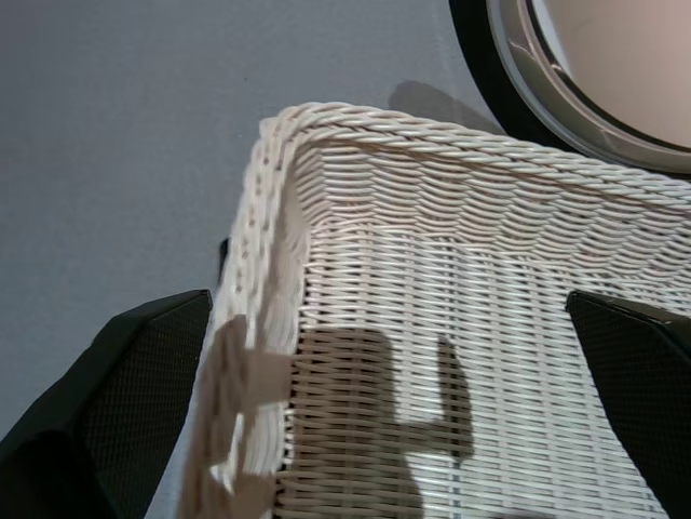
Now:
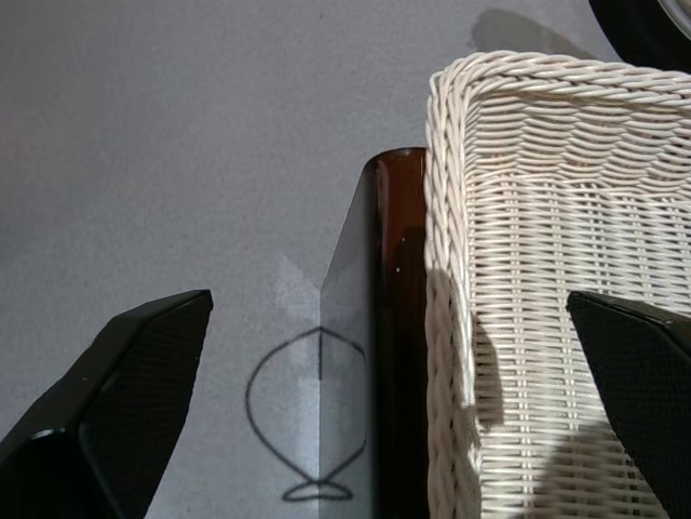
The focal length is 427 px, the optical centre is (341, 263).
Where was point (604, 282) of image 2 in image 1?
[452, 336]
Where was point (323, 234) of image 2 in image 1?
hidden
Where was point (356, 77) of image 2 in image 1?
hidden
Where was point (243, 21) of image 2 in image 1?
[169, 79]
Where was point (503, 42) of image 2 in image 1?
[418, 110]
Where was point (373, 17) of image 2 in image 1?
[296, 83]
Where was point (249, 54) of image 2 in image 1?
[173, 111]
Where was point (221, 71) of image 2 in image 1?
[143, 126]
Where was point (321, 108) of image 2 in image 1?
[241, 165]
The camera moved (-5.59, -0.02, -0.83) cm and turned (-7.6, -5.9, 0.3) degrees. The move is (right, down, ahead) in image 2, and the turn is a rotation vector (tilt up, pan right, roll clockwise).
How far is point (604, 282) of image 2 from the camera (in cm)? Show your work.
In image 1: (452, 336)
Lens distortion: small
With the camera's turn undone = (452, 336) rotated by (7.6, 5.9, -0.3) degrees = (499, 279)
Parallax in x = 499 - 604 = -105 px
Pixels from centre = 499 - 341 = 158 px
Depth = (focal length * move right - pixels from centre * move ahead) / parallax = (427 * (-5.59) - 158 * (-0.83)) / (-105) = (-2386.93 - (-131.14)) / (-105) = -2255.79 / (-105) = 21.5 cm
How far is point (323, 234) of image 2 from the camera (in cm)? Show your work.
In image 1: hidden, so can't triangulate
Depth by eye ~ 57.8 cm
